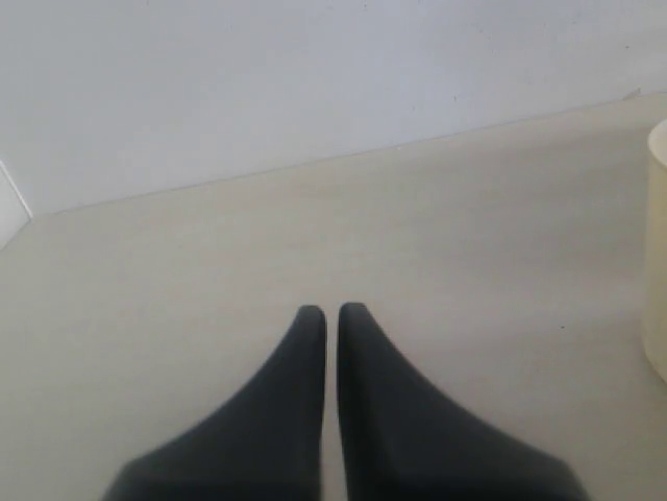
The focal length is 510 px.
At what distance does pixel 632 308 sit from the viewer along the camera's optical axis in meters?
0.359

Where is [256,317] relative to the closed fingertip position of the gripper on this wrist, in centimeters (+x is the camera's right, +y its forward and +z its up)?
(-6.5, 31.8, -4.5)

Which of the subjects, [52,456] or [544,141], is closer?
[52,456]

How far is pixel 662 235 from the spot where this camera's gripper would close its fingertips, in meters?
0.228

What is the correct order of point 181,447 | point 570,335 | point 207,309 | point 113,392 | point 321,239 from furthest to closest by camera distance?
point 321,239 > point 207,309 > point 113,392 > point 570,335 > point 181,447

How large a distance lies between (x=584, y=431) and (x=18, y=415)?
0.405m

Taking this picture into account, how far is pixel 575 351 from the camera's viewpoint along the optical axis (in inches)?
13.41

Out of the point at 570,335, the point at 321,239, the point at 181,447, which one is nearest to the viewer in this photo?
the point at 181,447

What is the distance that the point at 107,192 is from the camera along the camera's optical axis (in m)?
0.723

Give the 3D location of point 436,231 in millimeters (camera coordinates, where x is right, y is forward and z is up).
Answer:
(100, 491, -4)

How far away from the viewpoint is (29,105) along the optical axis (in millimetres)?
651

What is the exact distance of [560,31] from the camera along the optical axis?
0.609 meters

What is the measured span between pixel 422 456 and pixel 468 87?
642 mm

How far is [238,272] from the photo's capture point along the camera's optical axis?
503 millimetres

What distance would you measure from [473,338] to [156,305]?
0.292 m

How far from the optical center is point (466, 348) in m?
0.362

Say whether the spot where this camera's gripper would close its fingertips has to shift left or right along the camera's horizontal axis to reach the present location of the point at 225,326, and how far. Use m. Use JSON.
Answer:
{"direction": "left", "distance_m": 0.092}

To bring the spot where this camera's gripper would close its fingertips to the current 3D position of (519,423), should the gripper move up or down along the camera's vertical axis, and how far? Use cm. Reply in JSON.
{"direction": "down", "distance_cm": 8.5}

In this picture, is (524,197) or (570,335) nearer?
(570,335)

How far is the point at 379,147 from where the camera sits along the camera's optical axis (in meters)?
0.691

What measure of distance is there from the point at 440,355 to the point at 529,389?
0.202 feet

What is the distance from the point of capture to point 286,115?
66.3 centimetres

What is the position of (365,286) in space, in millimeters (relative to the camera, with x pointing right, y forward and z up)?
(29, 443, -51)

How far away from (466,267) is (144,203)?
46.1cm

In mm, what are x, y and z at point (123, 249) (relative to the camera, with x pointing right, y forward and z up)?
(-243, 604, -26)

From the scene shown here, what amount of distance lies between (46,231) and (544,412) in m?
0.643

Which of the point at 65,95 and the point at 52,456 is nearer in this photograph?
the point at 52,456
